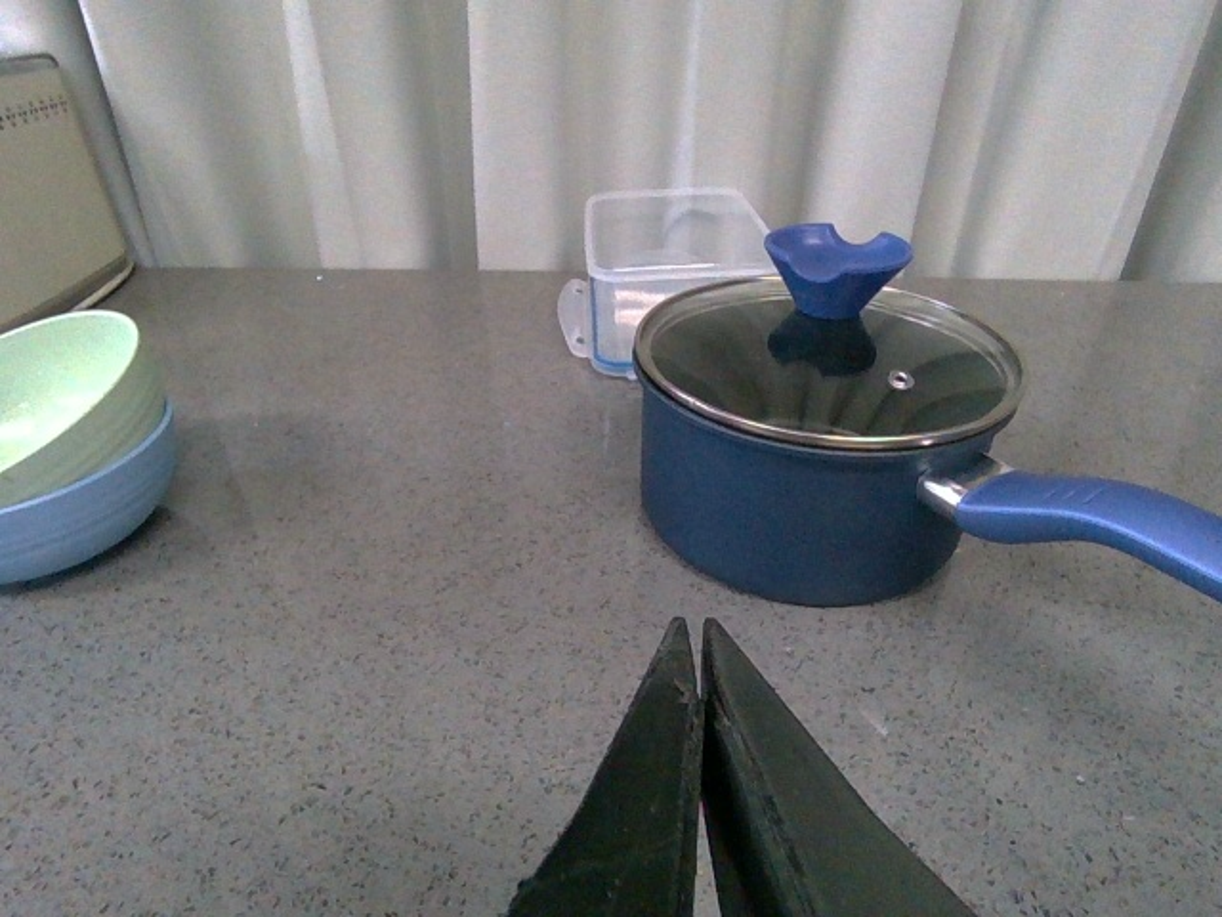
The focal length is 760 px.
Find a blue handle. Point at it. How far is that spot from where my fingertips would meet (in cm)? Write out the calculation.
Where the fingertips would meet: at (671, 638), depth: about 10.0 cm
Blue handle: at (833, 276), depth: about 30.5 cm
Ahead = object depth - fingertip depth = 30.5 - 10.0 = 20.5 cm
Right of the fingertips: about 8.1 cm
Down from the fingertips: about -9.9 cm
Distance = sqrt(ahead^2 + right^2 + down^2) = sqrt(20.5^2 + 8.1^2 + (-9.9)^2) = 24.2 cm
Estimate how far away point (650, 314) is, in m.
0.366
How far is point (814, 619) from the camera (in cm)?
32.1
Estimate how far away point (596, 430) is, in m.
0.454
